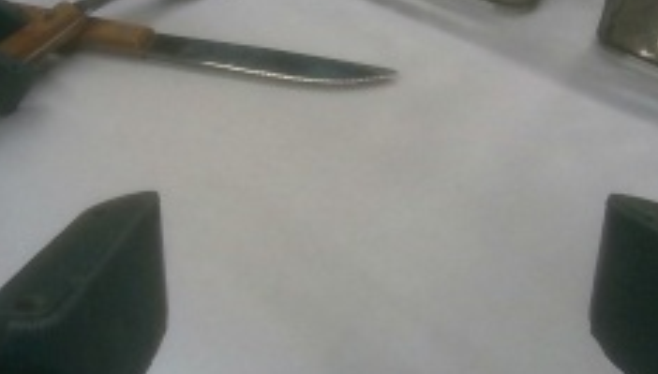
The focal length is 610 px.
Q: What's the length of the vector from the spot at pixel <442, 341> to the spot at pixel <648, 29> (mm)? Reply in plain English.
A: Straight line: 133 mm.
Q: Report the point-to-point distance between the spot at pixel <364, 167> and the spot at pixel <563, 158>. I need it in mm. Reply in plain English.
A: approx 66 mm
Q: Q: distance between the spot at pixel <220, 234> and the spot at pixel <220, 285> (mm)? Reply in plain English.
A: approx 19 mm
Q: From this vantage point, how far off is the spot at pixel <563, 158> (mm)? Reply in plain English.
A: 201 mm.
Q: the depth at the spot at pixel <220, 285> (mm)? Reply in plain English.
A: 184 mm.
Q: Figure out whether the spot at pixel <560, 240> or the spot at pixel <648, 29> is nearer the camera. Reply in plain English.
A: the spot at pixel <560, 240>
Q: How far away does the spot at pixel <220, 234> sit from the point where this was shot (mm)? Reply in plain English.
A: It's roughly 196 mm from the lens.
